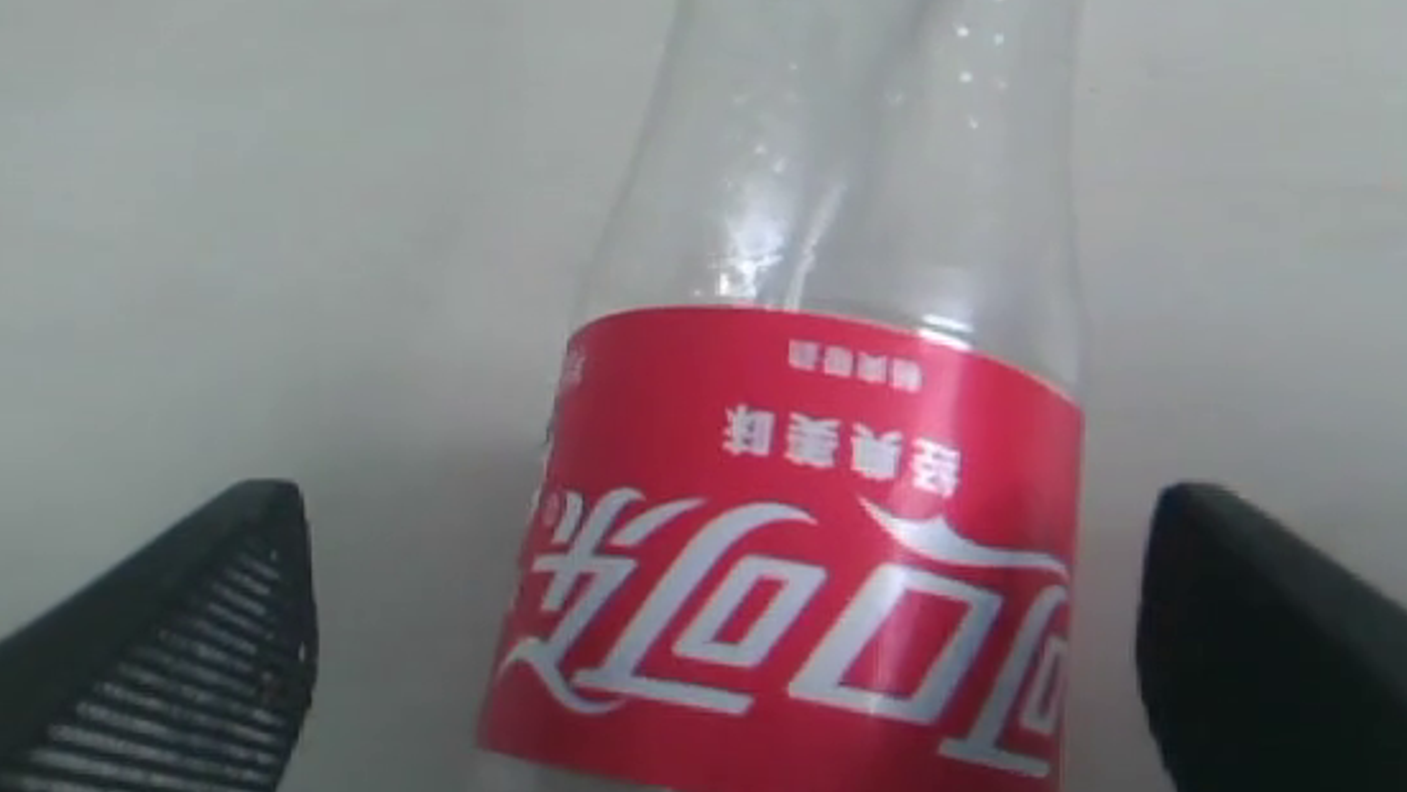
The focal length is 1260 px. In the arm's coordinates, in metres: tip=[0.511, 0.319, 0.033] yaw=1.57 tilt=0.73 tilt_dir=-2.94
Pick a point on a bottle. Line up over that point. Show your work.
Bottle: pixel (805, 609)
Spot straight below the gripper: (740, 577)
Offset right in the image ~ 0.007 m
Offset up in the image ~ -0.003 m
Image right, in the arm's axes = (cos(yaw), sin(yaw)) = (cos(1.57), sin(1.57)) = (0.001, 1.000)
Image up, in the arm's axes = (-sin(yaw), cos(yaw)) = (-1.000, 0.001)
Move = offset right * image right + offset up * image up = 0.007 * (0.001, 1.000) + (-0.003) * (-1.000, 0.001) = (0.003, 0.007) m
Target = tip + move = (0.511, 0.319) + (0.003, 0.007) = (0.514, 0.326) m
Length of the move = sqrt(0.003**2 + 0.007**2) = 0.008 m
Lined up before moving (within 0.02 m)? 0.008 < 0.02, so yes
